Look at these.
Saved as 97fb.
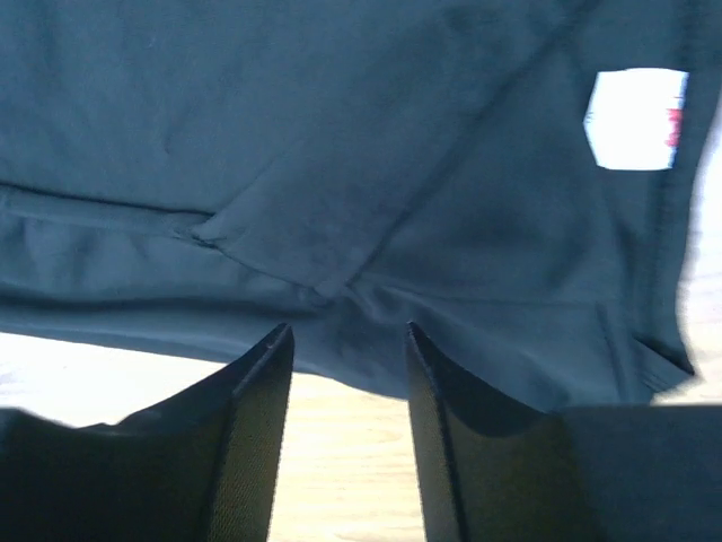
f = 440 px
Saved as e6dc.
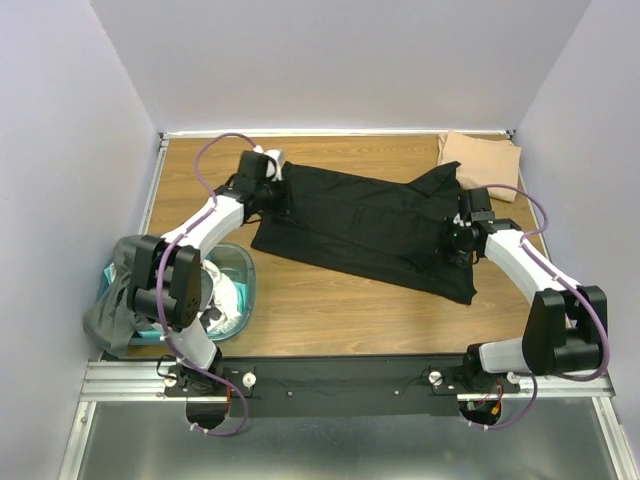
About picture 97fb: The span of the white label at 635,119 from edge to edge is 0.029 m.
